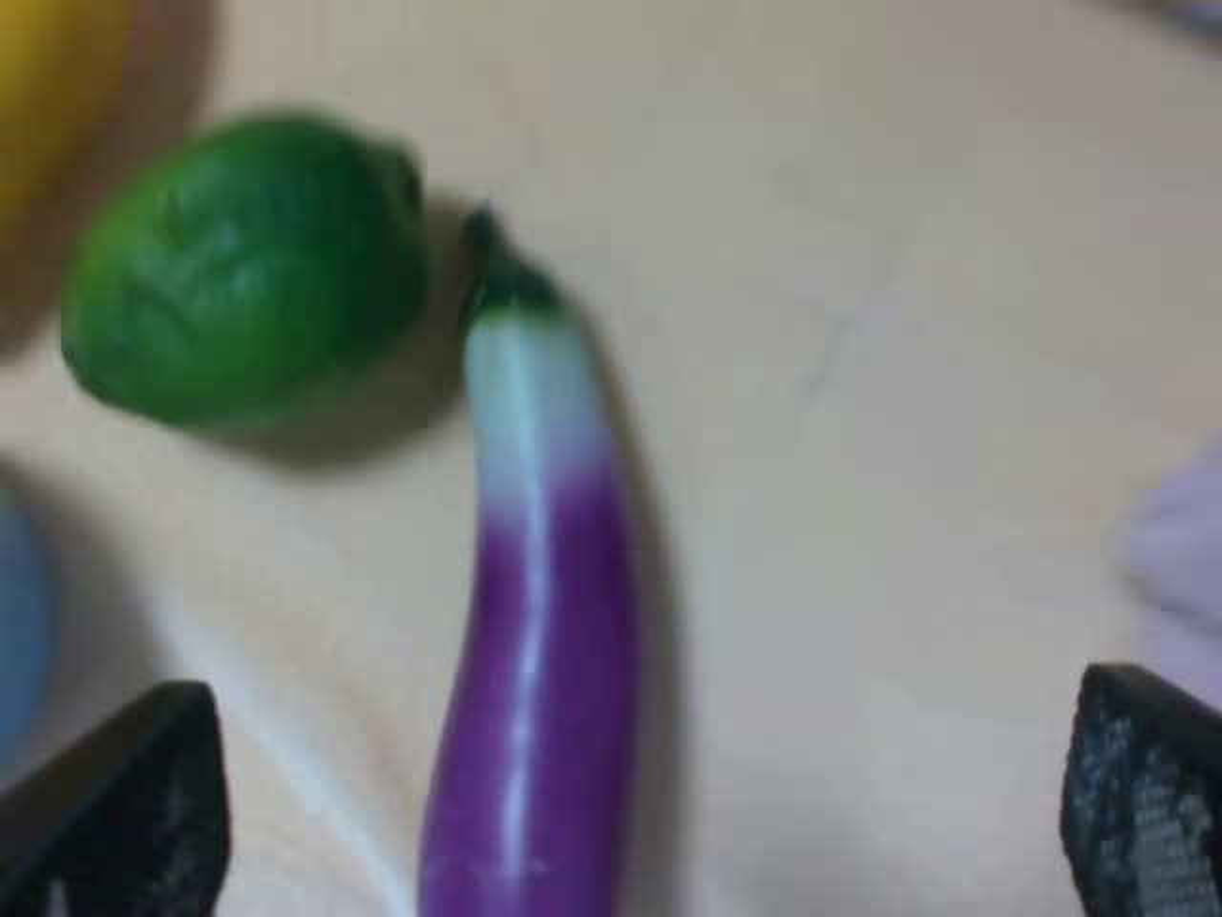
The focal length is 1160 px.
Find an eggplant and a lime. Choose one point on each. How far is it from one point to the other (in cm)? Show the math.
Eggplant: at (526, 633), depth ≈ 24.8 cm
Lime: at (245, 264), depth ≈ 23.7 cm
Difference across the image ≈ 9.5 cm
Depth difference = 24.8 - 23.7 = 1.1 cm
Straight-line distance = √(difference across the image² + depth difference²) = √(9.5² + 1.1²) = 9.6 cm
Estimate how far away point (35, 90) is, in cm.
26.0
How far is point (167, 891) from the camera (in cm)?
10.0
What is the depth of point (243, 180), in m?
0.236
